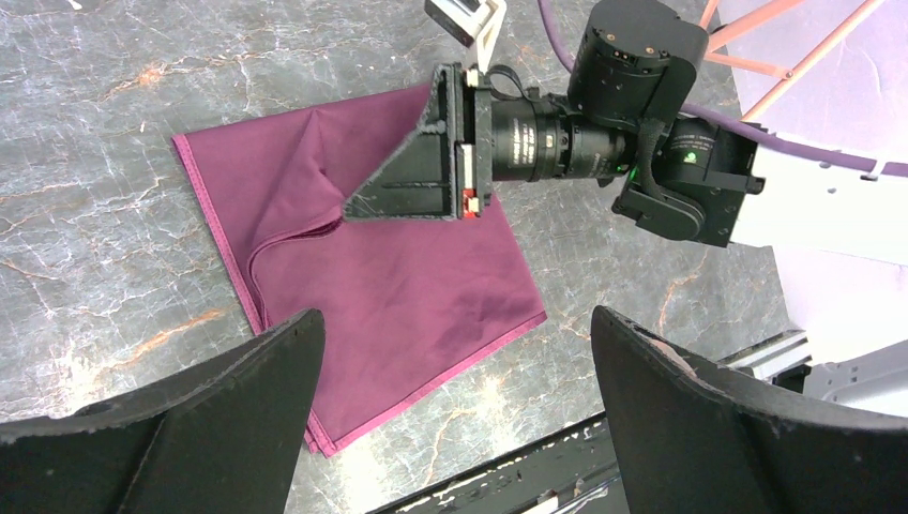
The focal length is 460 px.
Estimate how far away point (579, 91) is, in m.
0.287
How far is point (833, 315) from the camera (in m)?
0.730
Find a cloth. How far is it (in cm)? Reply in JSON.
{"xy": [421, 288], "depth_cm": 39.7}
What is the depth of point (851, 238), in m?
0.276
